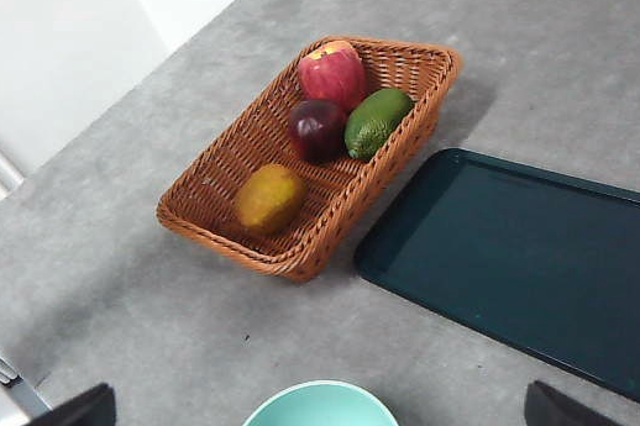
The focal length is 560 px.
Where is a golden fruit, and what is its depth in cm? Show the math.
Position in the image: (271, 196)
Opposite edges: (245, 227), (293, 172)
Span in pixels = sqrt((293 - 245)^2 + (227 - 172)^2) = 73 px
Actual span ≈ 6.9 cm
Distance from the camera = focal length * actual span / span in pixels = 560 * 6.9 / 73 = 52.9 cm
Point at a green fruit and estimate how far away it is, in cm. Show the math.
Position in the image: (378, 120)
Opposite edges: (348, 151), (400, 90)
Span in pixels = sqrt((400 - 348)^2 + (151 - 90)^2) = 80 px
Actual span ≈ 7.5 cm
Distance from the camera = focal length * actual span / span in pixels = 560 * 7.5 / 80 = 52.5 cm
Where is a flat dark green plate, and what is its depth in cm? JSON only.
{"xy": [533, 269], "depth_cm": 42.9}
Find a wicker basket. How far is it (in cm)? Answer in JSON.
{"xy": [225, 225], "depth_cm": 56.9}
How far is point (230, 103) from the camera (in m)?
0.72
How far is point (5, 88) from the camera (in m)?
1.33
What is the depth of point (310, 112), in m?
0.53
